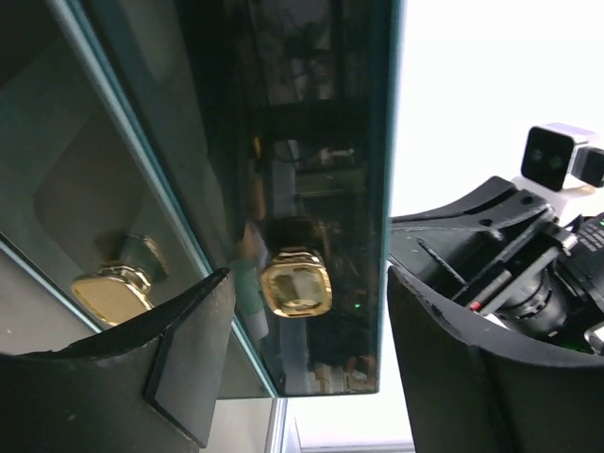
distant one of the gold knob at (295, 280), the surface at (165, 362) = The gold knob at (295, 280)
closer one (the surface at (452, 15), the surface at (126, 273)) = The surface at (126, 273)
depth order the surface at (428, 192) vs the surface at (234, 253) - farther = The surface at (428, 192)
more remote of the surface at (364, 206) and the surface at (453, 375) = The surface at (364, 206)
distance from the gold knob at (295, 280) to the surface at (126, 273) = 7 cm
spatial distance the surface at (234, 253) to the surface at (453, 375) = 10 cm
